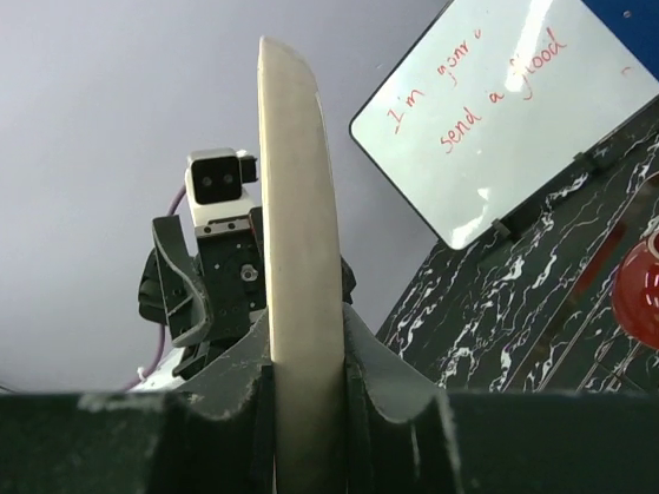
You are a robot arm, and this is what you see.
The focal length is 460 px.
Give me the depth of the point at (650, 210). Give it in cm. No need to be exact.
53cm
Give me the depth of the point at (653, 340). Give it in cm. No need to be exact.
35cm
Give me the depth of the point at (166, 188). Give it in cm. No need to be exact.
78cm
Give me the depth of the point at (492, 311). Give it in cm. No need to be exact.
66cm
